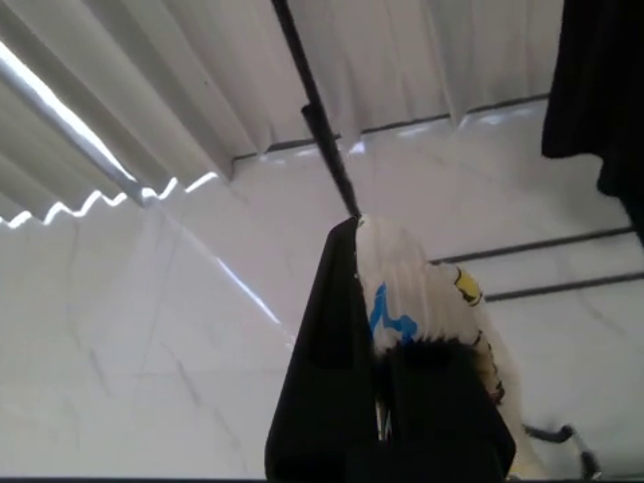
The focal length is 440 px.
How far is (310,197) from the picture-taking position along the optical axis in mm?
1627

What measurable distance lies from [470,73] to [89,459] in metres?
1.744

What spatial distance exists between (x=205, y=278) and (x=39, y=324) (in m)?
0.716

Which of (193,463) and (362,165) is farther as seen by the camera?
(362,165)

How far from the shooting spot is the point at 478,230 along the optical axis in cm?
134.6

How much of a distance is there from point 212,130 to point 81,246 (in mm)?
763

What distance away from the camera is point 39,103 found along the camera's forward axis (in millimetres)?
1473

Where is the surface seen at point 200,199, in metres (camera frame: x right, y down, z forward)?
(-0.497, -0.172, 1.789)

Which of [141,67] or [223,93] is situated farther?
[223,93]

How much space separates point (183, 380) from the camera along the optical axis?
1369mm

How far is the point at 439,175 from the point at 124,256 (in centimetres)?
125.5

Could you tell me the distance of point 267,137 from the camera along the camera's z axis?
1762mm

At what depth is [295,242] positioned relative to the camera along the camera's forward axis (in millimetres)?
1536

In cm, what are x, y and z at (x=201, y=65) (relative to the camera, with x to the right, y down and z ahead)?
(-39.7, -58.5, 144.1)

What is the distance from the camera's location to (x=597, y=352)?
1.068 meters

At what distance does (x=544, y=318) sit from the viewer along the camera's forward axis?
3.772 feet

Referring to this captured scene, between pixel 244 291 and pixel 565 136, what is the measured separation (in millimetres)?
1046

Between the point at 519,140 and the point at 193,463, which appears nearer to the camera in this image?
the point at 193,463

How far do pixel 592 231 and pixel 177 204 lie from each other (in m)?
1.497

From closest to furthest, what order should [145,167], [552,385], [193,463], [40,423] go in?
1. [552,385]
2. [193,463]
3. [40,423]
4. [145,167]

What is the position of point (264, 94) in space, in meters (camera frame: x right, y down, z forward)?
(-0.208, -0.540, 1.603)

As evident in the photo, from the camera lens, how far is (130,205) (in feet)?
6.180

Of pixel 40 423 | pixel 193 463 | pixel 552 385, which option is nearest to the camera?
pixel 552 385
